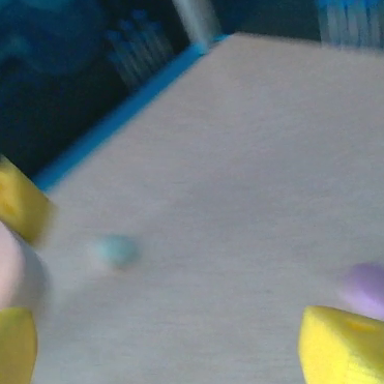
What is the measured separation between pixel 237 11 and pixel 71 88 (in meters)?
0.373

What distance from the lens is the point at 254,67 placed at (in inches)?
29.96

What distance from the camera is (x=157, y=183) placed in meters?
0.649

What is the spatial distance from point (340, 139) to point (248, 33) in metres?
0.395

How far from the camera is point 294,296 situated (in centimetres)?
44.6

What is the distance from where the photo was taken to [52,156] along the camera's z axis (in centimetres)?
82.8

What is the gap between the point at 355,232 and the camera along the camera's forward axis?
467 millimetres

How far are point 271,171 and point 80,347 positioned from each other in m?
0.343

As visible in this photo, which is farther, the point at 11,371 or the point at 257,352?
the point at 257,352

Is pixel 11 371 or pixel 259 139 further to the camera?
pixel 259 139

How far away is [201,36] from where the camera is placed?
922mm

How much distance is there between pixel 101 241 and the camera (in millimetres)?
570

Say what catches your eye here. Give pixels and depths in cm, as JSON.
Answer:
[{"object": "purple nub", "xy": [377, 289], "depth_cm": 39.4}, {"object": "teal nub", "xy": [113, 251], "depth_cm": 55.2}]

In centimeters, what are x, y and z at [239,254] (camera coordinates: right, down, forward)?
(5.7, 7.7, 50.4)

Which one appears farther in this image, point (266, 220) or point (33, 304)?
point (266, 220)

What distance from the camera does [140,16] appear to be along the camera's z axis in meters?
0.834

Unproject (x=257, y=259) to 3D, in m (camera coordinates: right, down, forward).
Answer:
(0.076, 0.080, 0.492)

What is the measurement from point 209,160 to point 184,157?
0.047 metres
